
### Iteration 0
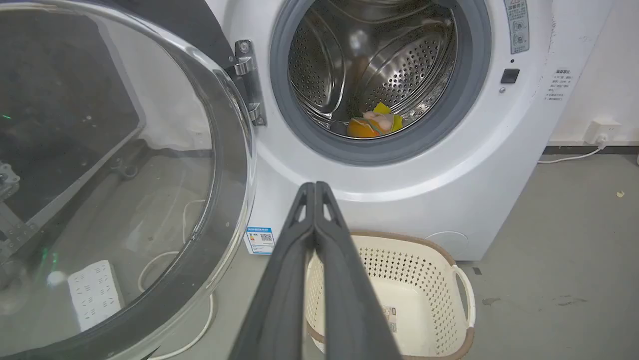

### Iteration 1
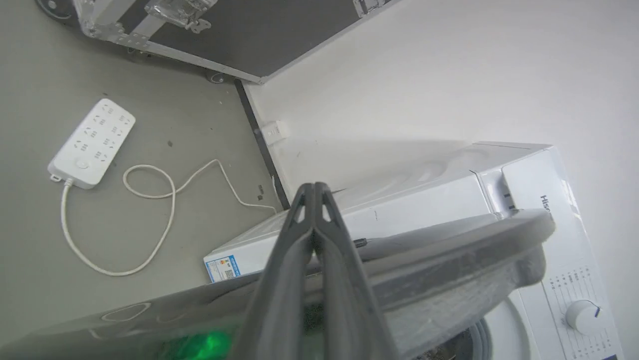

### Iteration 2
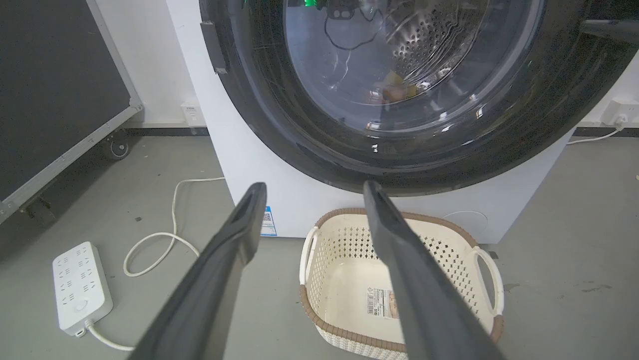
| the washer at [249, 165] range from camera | 47.0 cm. |
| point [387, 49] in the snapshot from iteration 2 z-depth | 34.7 cm. |
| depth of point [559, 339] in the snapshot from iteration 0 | 47.9 cm. |
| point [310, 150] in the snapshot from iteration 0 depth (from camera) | 48.0 cm. |
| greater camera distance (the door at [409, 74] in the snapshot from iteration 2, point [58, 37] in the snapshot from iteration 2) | Point [58, 37] in the snapshot from iteration 2. |
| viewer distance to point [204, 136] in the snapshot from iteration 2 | 109.6 cm. |
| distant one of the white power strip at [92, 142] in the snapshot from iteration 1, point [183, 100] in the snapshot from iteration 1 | Point [183, 100] in the snapshot from iteration 1. |
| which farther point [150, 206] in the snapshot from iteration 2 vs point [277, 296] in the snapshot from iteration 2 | Point [150, 206] in the snapshot from iteration 2. |
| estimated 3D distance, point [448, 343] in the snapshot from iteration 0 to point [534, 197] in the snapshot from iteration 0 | 67.4 cm. |
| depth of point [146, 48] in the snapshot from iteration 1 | 69.0 cm. |
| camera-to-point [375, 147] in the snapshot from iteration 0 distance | 49.2 cm. |
